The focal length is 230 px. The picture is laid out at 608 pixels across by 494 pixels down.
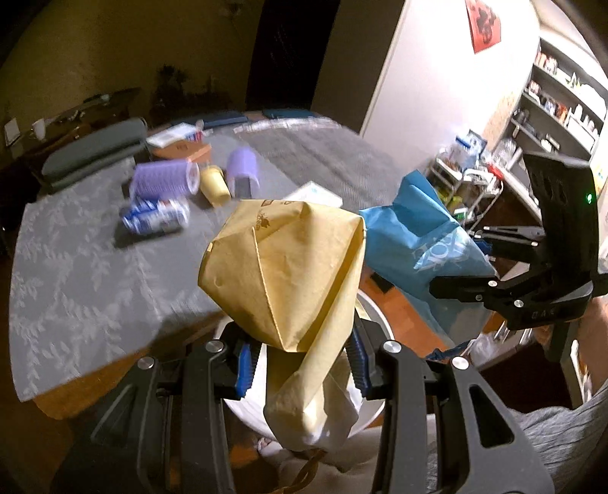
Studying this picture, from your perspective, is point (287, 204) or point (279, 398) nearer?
point (279, 398)

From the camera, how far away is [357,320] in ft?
0.314

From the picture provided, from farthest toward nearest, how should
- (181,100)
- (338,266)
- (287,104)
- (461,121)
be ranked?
(287,104), (181,100), (461,121), (338,266)

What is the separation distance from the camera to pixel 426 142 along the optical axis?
876mm

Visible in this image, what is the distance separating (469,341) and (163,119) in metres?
1.834

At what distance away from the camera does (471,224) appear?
1.453m

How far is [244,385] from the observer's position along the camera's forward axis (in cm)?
6.9

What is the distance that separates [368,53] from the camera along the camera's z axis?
1.864 ft

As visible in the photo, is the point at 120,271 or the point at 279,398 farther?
the point at 120,271

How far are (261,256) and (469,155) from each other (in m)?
1.216

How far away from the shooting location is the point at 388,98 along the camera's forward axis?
645 mm

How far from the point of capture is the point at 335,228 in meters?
0.090

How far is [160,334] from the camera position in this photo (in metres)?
0.156

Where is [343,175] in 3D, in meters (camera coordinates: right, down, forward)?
(0.069, -0.120, 0.366)

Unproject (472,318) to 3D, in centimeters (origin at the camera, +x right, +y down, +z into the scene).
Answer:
(12.8, 5.2, 13.6)

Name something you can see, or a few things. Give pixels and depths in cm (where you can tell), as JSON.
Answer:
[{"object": "blue bag", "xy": [421, 250], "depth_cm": 14.9}, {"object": "round white bin", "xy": [374, 317]}, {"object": "grey-clothed table", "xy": [75, 266]}, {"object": "yellow roller", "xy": [214, 184], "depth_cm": 24.5}, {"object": "orange box", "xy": [182, 150], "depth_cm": 24.5}, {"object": "crumpled yellow paper bag", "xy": [281, 274], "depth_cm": 8.3}]

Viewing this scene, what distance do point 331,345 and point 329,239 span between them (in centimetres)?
3.9

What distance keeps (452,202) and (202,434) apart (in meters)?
1.356
